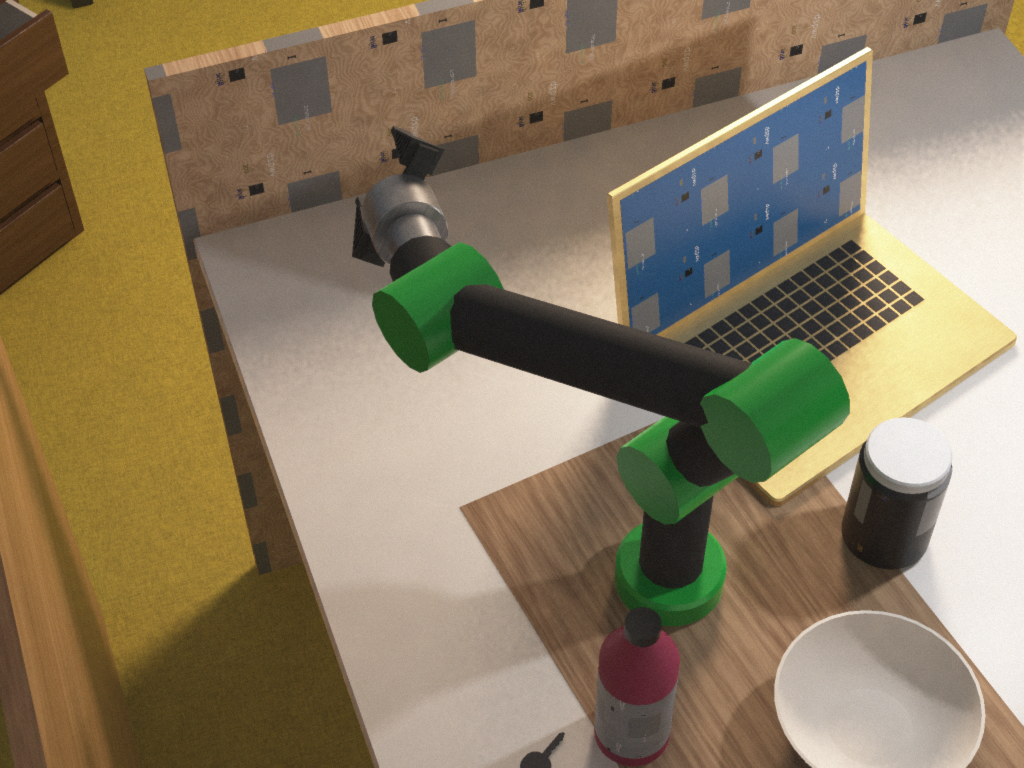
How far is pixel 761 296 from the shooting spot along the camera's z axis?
6.026 ft

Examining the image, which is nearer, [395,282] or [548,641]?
[395,282]

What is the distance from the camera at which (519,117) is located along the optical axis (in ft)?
6.409

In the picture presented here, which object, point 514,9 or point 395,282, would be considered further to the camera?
point 514,9

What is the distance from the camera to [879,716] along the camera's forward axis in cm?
153.4

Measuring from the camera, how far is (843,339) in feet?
5.901

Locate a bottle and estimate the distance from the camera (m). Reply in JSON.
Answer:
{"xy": [636, 690], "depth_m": 1.406}

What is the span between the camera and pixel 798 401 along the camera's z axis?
1281 mm

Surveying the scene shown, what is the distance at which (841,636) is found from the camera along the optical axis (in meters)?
1.553

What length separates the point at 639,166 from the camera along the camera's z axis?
1.982 m

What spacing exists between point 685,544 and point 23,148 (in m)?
1.533

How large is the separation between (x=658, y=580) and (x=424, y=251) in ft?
1.242

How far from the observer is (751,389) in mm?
1281

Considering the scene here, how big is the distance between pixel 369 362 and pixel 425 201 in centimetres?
30.9

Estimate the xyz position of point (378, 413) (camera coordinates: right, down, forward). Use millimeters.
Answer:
(-137, 30, 1758)

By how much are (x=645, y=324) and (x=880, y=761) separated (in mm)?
511

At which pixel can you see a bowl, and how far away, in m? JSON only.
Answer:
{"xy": [878, 695], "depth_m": 1.547}

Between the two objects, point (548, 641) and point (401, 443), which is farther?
point (401, 443)

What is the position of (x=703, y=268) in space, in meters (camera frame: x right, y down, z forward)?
(0.199, -0.120, 1.785)
